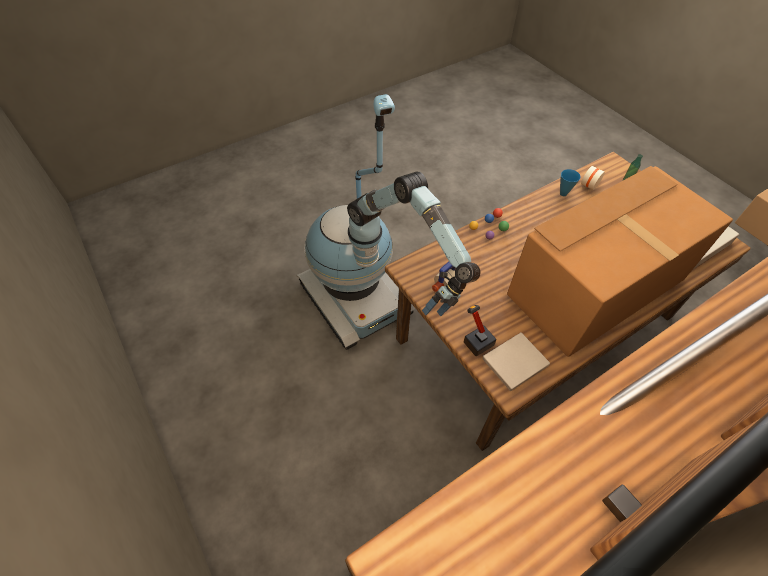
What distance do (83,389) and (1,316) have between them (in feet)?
1.726

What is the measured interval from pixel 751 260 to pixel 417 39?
3.428m

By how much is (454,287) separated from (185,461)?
1.870m

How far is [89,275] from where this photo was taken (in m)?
3.306

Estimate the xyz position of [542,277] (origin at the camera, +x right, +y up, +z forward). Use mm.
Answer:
(713, 47, 2224)

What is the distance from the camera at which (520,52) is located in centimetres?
539.2

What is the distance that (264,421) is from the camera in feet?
9.511

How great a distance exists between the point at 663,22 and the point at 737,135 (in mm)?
1094

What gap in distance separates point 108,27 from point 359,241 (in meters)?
2.351

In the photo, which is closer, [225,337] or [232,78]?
[225,337]

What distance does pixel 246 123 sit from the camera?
4355 mm

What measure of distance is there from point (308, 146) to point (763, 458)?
428.6cm

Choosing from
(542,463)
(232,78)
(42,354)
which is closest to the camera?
(542,463)

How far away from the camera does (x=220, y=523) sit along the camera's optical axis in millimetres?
2572

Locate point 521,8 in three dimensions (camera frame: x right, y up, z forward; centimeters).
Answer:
(143.6, 292.0, 516.3)

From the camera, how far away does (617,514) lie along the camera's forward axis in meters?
1.050

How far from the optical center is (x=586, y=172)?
295.6 cm

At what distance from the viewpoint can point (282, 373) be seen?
3083mm

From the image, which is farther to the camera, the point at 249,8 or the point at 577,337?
the point at 249,8

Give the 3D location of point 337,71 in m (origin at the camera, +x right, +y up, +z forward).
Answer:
(-0.424, 1.974, 4.506)

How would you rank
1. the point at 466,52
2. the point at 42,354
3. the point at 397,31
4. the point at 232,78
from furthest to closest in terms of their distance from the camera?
the point at 466,52 > the point at 397,31 > the point at 232,78 > the point at 42,354

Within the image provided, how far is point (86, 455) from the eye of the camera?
1.625 meters

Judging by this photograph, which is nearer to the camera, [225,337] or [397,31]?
[225,337]
